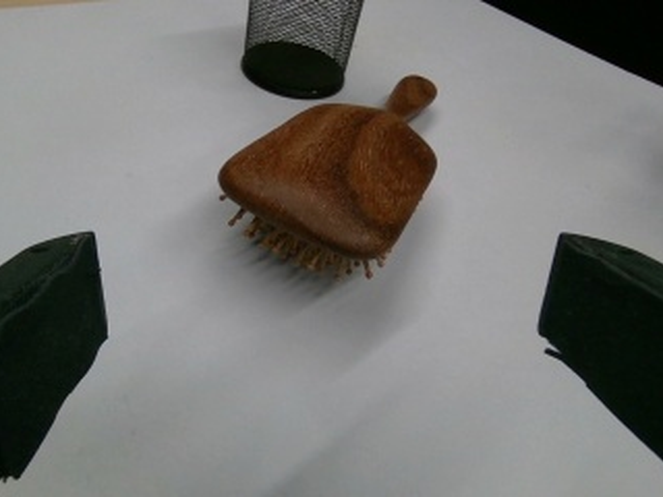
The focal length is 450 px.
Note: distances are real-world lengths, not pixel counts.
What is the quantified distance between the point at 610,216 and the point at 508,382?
0.177m

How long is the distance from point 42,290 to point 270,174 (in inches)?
4.91

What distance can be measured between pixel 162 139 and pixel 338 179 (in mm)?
133

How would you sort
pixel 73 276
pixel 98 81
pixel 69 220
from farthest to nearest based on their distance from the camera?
pixel 98 81 > pixel 69 220 > pixel 73 276

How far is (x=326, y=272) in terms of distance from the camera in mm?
224

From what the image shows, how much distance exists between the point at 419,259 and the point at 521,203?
10.3 cm

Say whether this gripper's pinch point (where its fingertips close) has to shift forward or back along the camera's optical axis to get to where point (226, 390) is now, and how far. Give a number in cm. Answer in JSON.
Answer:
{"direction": "forward", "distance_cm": 5.8}

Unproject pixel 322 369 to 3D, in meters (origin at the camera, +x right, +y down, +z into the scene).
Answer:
(-0.004, 0.050, 0.187)

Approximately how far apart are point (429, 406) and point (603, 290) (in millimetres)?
121

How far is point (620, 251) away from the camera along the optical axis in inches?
3.41

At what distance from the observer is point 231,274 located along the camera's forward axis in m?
0.208

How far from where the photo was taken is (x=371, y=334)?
20.5 cm

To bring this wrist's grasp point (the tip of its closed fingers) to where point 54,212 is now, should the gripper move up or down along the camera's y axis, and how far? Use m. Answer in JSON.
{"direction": "up", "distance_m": 0.020}

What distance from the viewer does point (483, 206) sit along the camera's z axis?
0.294 metres

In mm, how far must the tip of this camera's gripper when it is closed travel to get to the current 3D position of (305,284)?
105

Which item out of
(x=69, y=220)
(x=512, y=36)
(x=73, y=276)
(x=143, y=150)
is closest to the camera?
(x=73, y=276)

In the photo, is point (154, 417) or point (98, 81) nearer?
point (154, 417)

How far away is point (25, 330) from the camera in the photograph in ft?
0.211

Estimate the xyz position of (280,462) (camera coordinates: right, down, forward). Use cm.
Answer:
(-1.8, 7.6, 15.7)

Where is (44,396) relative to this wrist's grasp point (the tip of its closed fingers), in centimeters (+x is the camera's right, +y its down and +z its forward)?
(-4.7, 2.2, -4.3)

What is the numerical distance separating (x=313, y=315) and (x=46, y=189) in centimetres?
14.9

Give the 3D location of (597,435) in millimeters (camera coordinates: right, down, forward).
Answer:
(112, 79, 199)

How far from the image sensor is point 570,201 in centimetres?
32.1

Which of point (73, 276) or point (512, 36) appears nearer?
point (73, 276)

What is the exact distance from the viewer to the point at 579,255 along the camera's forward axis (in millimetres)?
86

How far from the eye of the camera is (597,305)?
0.082 m

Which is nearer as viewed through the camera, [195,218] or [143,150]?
[195,218]
